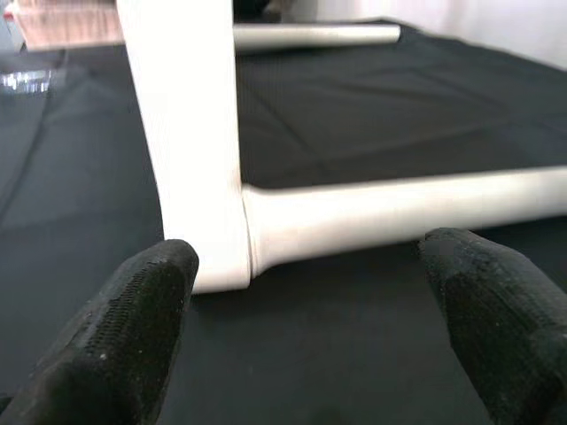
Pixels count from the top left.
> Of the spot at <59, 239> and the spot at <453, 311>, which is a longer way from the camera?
The farther one is the spot at <59, 239>.
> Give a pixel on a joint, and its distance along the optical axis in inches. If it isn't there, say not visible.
<244, 235>, 7.4 in
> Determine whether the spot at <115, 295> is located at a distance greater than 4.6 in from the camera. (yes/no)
No
